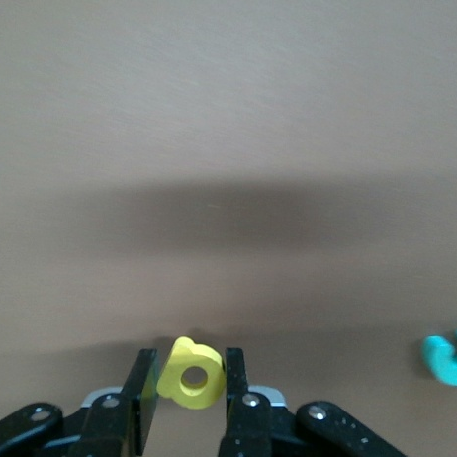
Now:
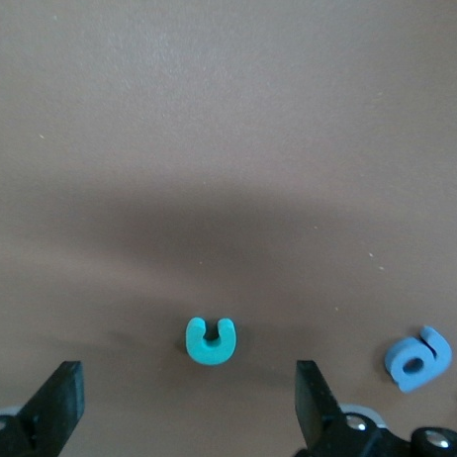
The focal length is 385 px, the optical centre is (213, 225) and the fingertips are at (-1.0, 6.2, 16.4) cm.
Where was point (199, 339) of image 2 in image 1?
[447, 361]
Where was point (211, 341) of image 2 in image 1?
[456, 358]
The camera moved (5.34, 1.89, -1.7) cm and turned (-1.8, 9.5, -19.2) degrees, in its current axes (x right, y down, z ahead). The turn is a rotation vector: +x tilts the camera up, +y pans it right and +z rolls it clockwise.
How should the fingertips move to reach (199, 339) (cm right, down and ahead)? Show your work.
Match in image 1: (447, 361)
Lens distortion: small
Without the rotation = (447, 361) rotated by (1.8, -9.5, 19.2) degrees = (316, 392)
Disparity in x = 316 - 199 = 117 px
Pixels from centre = 316 - 213 = 103 px
Depth = (focal length · move right - pixels from centre · move ahead) / disparity = (385 · 5.34 - 103 · (-1.7)) / 117 = (2055.9 - (-175.1)) / 117 = 2231 / 117 = 19.1 cm
Right of the camera = (x - centre x) · depth / focal length = (199 - 213) · 19.1 / 385 = -0.7 cm
Down from the camera = (y - centre y) · depth / focal length = (339 - 225) · 19.1 / 385 = 5.7 cm
Offset = (right, down, depth) - fingertips = (-0.7, 5.7, 19.1) - (-1.0, 6.2, 16.4) = (0.3, -0.5, 2.7) cm
Is that point where the fingertips would close? no
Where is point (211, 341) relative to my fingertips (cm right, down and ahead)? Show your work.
Match in image 1: (456, 358)
Lens distortion: small
Without the rotation = (456, 358) rotated by (1.8, -9.5, 19.2) degrees = (325, 392)
Disparity in x = 325 - 211 = 114 px
Pixels from centre = 325 - 213 = 112 px
Depth = (focal length · move right - pixels from centre · move ahead) / disparity = (385 · 5.34 - 112 · (-1.7)) / 114 = (2055.9 - (-190.4)) / 114 = 2246.3 / 114 = 19.7 cm
Right of the camera = (x - centre x) · depth / focal length = (211 - 213) · 19.7 / 385 = -0.1 cm
Down from the camera = (y - centre y) · depth / focal length = (341 - 225) · 19.7 / 385 = 5.9 cm
Offset = (right, down, depth) - fingertips = (-0.1, 5.9, 19.7) - (-1.0, 6.2, 16.4) = (0.9, -0.3, 3.3) cm
Is that point where the fingertips would close? no
